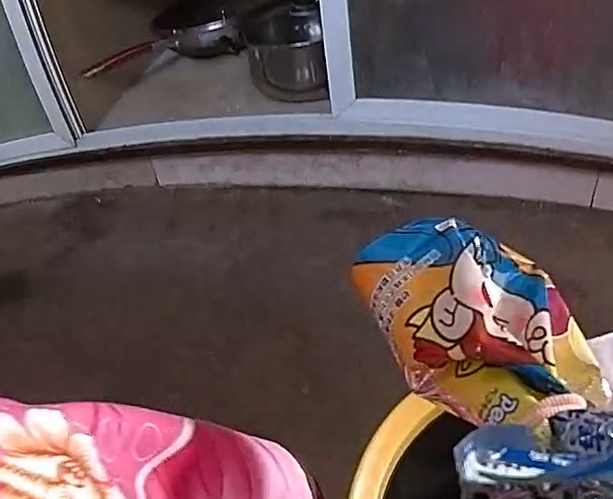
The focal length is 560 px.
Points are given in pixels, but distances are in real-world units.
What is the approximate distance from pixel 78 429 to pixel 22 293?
3.111 feet

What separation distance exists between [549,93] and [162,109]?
0.673m

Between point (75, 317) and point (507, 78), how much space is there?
0.768 meters

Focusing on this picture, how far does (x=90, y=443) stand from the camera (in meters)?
0.152

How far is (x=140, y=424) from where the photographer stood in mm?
183

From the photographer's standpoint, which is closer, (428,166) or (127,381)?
(127,381)

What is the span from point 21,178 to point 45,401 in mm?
577

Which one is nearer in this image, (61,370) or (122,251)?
(61,370)

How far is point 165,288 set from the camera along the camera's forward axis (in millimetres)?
886

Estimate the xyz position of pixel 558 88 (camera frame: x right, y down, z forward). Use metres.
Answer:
(0.339, -0.247, 0.720)

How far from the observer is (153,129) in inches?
38.53

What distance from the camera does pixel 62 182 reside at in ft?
3.680

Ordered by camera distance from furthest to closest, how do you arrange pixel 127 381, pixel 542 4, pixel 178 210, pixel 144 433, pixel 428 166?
pixel 178 210 > pixel 428 166 > pixel 127 381 > pixel 542 4 > pixel 144 433

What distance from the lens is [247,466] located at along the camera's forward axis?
25.1 centimetres

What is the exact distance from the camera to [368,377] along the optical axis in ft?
2.301

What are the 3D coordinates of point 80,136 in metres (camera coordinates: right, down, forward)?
(-0.446, -0.236, 1.015)

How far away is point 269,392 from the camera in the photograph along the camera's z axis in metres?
0.715

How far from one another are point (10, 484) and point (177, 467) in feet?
0.257

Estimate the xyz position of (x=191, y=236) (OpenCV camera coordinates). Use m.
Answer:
(-0.200, -0.029, 0.960)

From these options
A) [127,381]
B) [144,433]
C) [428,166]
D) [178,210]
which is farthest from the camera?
[178,210]

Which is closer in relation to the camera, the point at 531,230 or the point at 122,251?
the point at 531,230

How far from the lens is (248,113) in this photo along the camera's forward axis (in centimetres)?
93.6

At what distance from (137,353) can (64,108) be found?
0.496 metres
